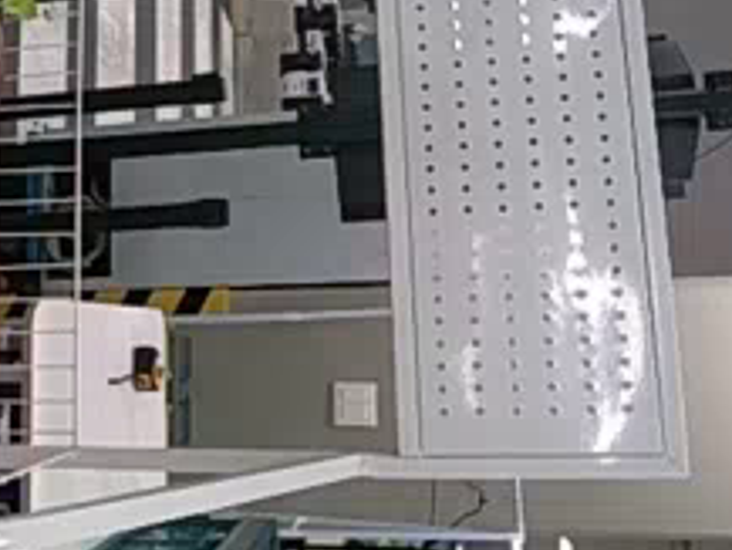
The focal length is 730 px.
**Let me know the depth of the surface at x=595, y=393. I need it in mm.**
539 mm

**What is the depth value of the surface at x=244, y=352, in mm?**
2206 mm

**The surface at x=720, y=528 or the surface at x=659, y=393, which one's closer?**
the surface at x=659, y=393

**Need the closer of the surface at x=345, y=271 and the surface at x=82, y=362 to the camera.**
the surface at x=82, y=362

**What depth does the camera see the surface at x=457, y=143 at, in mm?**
557 mm

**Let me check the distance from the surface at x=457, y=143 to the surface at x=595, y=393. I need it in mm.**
199 mm

